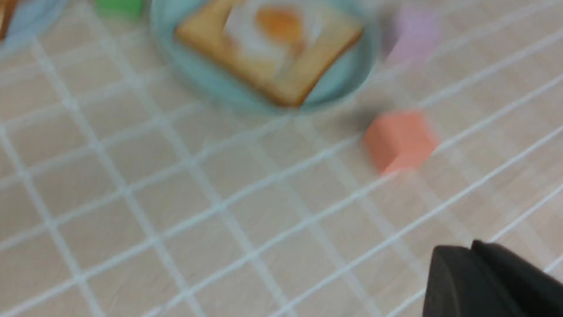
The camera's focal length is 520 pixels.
| estimated depth of pixel (371, 31) | 466 mm. |
| pixel (468, 227) or pixel (261, 303) nearer camera | Pixel (261, 303). |
| distance to pixel (175, 150) minus distance to pixel (139, 294) | 64 mm. |
| depth reading for pixel (509, 159) | 462 mm. |
